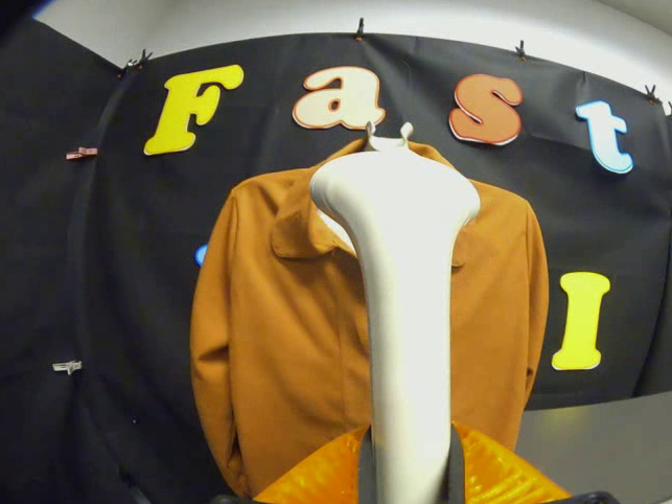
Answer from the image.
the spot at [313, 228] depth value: 0.363 m.
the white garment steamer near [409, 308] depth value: 0.113 m.
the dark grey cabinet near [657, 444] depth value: 0.232 m.
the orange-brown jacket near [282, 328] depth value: 0.377 m.
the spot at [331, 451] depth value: 0.104 m.
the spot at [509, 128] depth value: 0.759 m.
